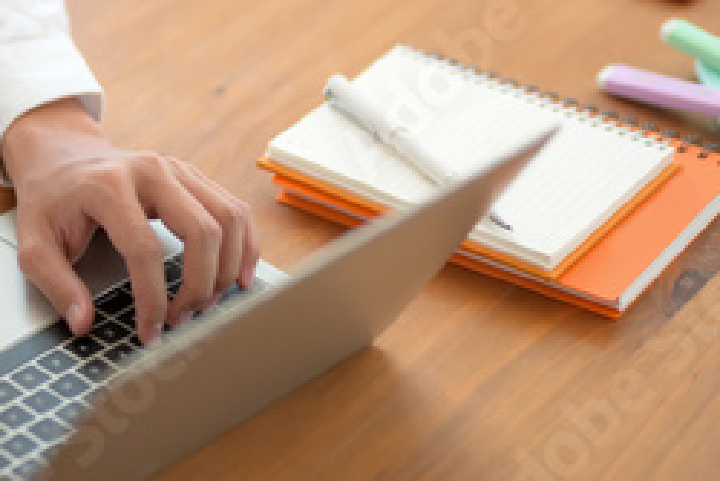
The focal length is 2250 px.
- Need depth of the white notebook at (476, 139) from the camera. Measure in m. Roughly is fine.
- around 1.18m
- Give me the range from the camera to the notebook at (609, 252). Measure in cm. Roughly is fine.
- around 111cm
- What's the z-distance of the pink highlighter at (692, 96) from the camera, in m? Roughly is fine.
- around 1.22m
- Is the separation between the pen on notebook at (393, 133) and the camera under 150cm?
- yes
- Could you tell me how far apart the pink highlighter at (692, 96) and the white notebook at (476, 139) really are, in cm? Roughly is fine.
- around 13cm
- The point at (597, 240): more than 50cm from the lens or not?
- yes
